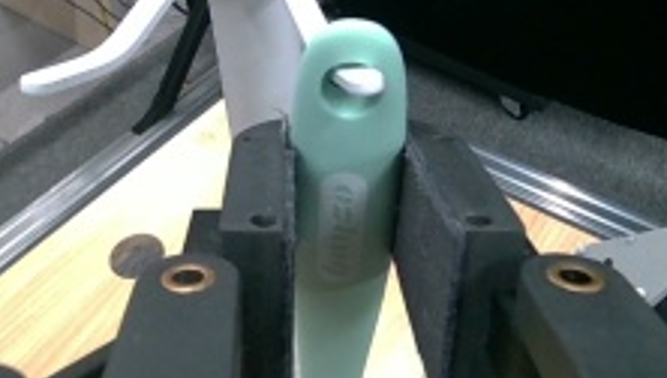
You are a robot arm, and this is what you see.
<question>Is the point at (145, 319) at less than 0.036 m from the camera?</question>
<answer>no</answer>
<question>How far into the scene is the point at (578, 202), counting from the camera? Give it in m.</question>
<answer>around 1.38 m</answer>
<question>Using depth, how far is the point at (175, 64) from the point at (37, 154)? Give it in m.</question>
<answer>around 0.40 m</answer>
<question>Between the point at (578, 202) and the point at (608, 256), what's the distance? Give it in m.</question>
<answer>around 1.06 m</answer>
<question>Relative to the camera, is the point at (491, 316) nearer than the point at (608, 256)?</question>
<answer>yes</answer>
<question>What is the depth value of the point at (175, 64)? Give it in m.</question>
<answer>around 1.54 m</answer>
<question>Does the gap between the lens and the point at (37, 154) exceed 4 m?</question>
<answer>no</answer>
